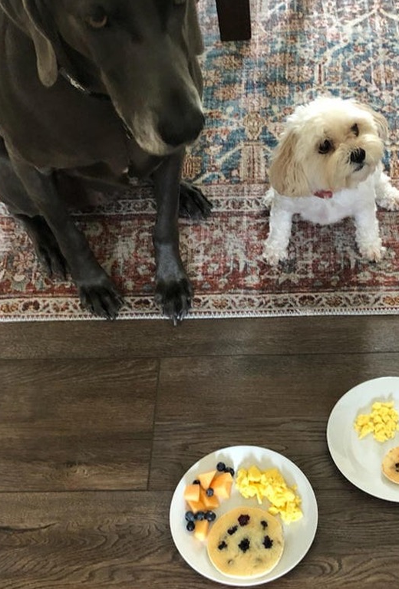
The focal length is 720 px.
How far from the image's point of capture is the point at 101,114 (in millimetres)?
1274

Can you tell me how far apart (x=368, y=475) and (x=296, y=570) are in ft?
0.70

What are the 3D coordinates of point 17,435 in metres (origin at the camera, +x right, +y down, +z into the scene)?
(-0.37, 0.29, 1.50)

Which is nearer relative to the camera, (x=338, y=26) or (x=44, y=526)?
(x=44, y=526)

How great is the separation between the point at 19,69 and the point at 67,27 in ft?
0.62

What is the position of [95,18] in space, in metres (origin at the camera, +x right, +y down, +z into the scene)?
(-0.15, -0.40, 1.05)

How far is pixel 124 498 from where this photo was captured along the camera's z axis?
140cm

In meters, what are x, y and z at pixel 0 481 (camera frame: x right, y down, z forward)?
(-0.40, 0.37, 1.46)

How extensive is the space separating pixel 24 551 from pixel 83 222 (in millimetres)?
759

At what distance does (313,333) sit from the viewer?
1.53m

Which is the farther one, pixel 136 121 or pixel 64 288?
pixel 64 288

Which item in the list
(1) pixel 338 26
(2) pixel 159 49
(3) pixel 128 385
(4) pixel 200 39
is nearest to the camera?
(2) pixel 159 49

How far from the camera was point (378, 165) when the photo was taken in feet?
4.70

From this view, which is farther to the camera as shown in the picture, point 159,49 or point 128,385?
point 128,385

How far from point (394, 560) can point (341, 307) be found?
0.52 m

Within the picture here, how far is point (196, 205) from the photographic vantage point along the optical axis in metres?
1.71

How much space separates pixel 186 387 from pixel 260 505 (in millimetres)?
304

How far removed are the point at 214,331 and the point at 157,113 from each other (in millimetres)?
589

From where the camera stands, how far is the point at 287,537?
4.21 feet

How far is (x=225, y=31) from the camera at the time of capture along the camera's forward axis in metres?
2.00

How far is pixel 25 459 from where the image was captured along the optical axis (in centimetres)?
147

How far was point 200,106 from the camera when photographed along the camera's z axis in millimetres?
1163

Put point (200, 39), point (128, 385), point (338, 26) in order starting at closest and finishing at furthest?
point (200, 39)
point (128, 385)
point (338, 26)
